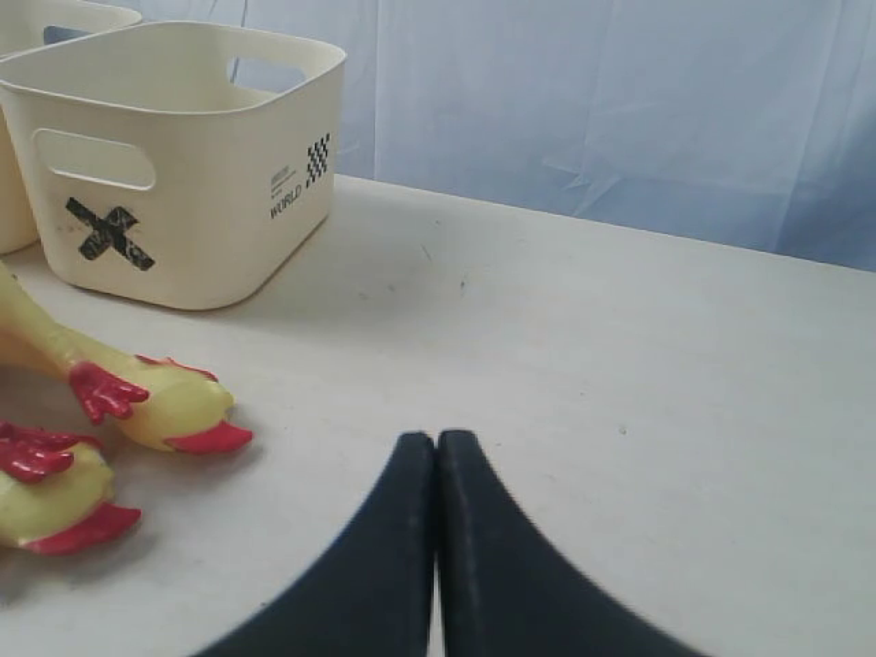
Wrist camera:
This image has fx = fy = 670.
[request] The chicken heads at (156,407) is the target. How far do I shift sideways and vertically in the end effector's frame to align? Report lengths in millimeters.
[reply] left: 132 millimeters, down: 90 millimeters
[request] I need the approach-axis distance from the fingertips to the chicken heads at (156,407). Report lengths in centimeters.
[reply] 18.8 centimeters
